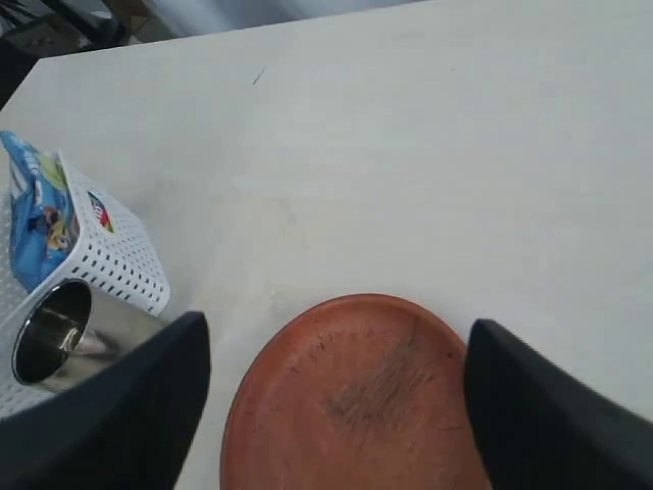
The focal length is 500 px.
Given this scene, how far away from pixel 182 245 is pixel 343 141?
0.526 ft

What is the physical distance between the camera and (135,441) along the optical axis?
0.261 feet

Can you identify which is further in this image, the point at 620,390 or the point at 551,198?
the point at 551,198

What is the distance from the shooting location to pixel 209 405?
1.067 feet

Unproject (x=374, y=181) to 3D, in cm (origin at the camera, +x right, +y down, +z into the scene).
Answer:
(3.4, -3.0, 34.6)

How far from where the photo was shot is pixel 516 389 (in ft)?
0.305

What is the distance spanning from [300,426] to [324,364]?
0.112 feet

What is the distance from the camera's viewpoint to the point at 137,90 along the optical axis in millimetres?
607

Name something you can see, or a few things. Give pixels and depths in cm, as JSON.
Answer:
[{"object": "plate", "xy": [357, 399], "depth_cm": 26.3}, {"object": "cup", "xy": [51, 331], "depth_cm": 34.1}]

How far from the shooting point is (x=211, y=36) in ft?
1.889

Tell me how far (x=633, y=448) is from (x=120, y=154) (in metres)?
0.560

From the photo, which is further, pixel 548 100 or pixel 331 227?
pixel 331 227

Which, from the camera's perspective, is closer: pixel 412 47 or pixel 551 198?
pixel 551 198

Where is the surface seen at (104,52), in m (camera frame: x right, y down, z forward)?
(-0.314, -0.244, 0.721)

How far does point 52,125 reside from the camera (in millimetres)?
689

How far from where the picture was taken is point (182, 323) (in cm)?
10.7

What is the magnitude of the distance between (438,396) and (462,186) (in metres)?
0.128

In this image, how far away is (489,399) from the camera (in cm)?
10.5
